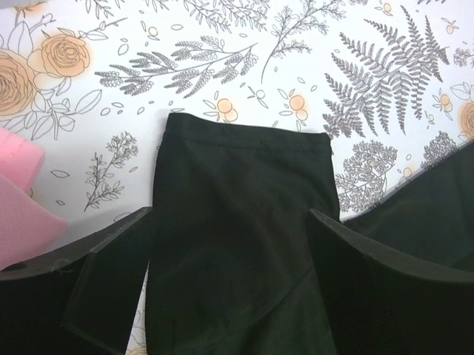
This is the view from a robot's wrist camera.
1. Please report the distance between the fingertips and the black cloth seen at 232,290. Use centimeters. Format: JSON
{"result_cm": 8.3}
